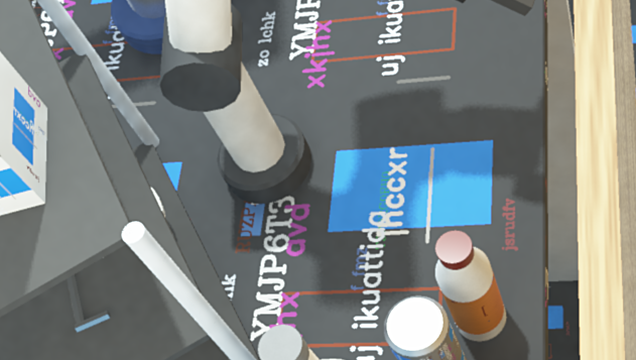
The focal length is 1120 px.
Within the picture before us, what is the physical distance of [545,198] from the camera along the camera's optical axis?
1.083m

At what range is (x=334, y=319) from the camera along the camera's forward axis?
1070 millimetres

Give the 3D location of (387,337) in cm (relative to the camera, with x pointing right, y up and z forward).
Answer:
(5.6, -12.7, 89.8)

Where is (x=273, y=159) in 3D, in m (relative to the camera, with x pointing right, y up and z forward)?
(-0.045, 0.020, 1.137)

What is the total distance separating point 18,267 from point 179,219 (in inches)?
15.72

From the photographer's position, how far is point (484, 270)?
93.4 cm

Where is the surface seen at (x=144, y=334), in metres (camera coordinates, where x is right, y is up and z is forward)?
(-0.142, -0.126, 0.917)

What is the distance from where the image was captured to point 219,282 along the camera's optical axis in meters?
1.119

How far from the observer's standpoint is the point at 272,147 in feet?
3.696

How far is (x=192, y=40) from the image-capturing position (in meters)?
0.969

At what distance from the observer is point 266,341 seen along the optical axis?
0.733m

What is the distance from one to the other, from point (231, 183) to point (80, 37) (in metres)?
0.208

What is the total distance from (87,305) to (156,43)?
435mm

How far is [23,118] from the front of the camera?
804mm

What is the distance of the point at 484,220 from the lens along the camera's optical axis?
108.0 centimetres

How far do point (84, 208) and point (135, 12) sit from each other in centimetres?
56.7

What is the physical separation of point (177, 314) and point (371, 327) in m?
0.216
